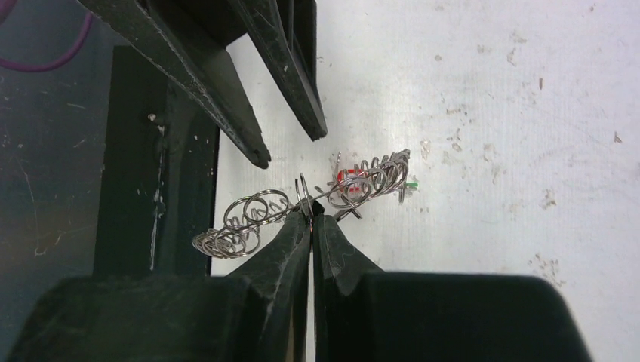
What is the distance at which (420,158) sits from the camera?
34.7 cm

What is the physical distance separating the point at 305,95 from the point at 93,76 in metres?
0.380

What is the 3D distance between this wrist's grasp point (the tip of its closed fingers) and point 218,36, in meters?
0.108

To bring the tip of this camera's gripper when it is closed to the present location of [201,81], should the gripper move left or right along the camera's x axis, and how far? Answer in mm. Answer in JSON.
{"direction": "left", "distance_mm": 43}

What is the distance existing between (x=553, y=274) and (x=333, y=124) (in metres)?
0.272

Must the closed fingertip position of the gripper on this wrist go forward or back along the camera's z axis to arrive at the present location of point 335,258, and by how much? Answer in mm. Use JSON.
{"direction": "back", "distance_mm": 58}

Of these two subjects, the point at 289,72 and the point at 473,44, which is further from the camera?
the point at 473,44

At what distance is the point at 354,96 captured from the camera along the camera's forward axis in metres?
0.359

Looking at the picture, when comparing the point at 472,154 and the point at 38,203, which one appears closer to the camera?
the point at 472,154

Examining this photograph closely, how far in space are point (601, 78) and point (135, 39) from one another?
42.7 cm

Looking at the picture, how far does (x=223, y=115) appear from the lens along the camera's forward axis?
136 millimetres

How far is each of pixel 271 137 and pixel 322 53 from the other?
0.362 feet

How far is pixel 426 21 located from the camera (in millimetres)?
360

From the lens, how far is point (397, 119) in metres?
0.353

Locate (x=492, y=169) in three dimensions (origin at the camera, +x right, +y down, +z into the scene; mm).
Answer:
(182, -12, 340)

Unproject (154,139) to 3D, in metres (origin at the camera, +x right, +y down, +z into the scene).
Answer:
(-0.187, -0.047, 0.374)

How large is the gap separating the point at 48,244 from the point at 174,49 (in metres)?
0.379

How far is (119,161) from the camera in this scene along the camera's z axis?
0.375 m

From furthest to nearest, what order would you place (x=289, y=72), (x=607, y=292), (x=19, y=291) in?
(x=19, y=291) → (x=607, y=292) → (x=289, y=72)

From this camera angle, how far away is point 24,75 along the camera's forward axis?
398mm

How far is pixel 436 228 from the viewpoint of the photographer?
0.339 metres

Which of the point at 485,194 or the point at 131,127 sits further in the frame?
the point at 131,127

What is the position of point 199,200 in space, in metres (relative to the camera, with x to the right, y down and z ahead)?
(-0.132, 0.023, 0.365)

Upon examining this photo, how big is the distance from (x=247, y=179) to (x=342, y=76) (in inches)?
6.09

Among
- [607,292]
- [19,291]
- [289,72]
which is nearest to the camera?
[289,72]

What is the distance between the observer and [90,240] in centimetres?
37.0

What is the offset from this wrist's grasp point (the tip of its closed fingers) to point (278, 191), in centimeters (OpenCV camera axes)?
(-3.9, -0.7, 20.4)
